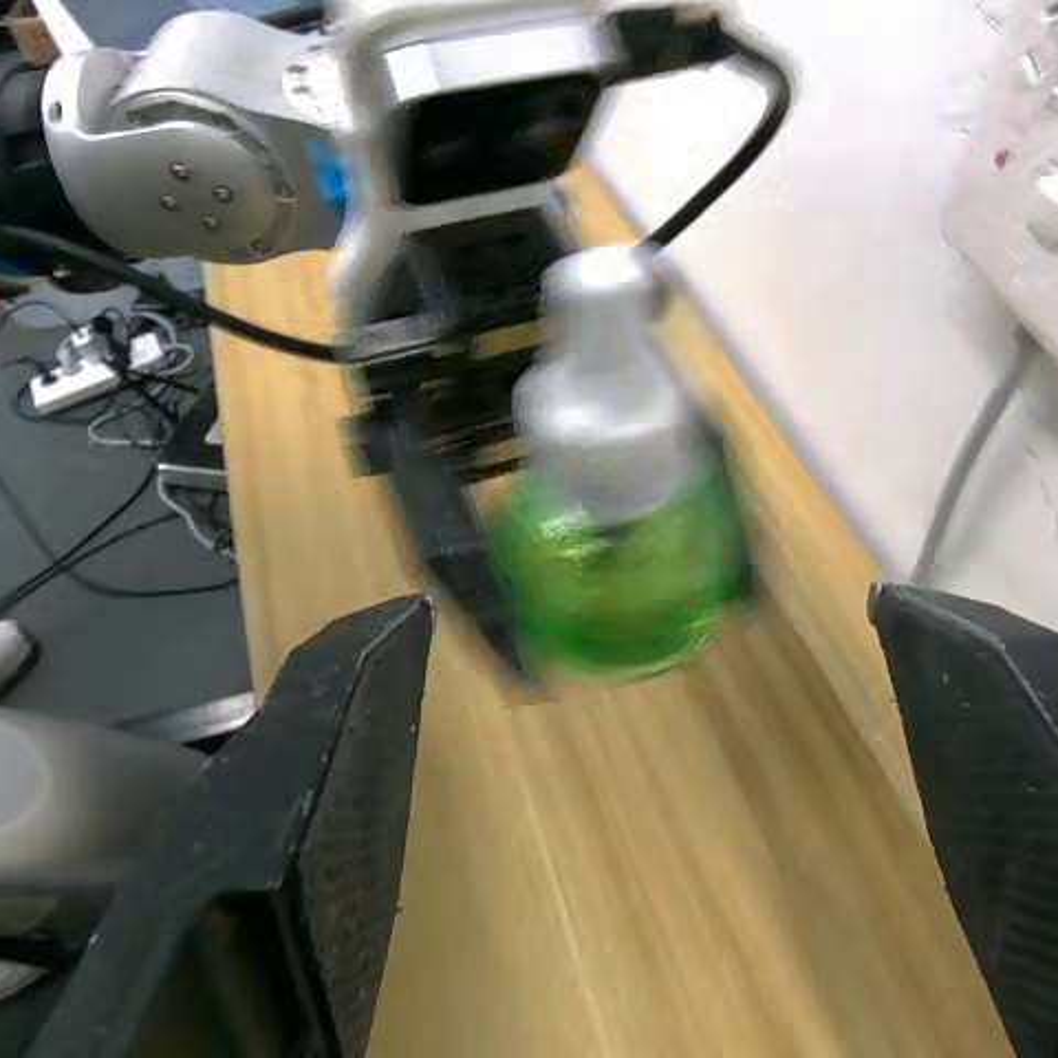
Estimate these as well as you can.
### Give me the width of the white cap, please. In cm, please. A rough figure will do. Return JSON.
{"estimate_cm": 3}

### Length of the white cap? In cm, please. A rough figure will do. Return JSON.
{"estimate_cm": 5}

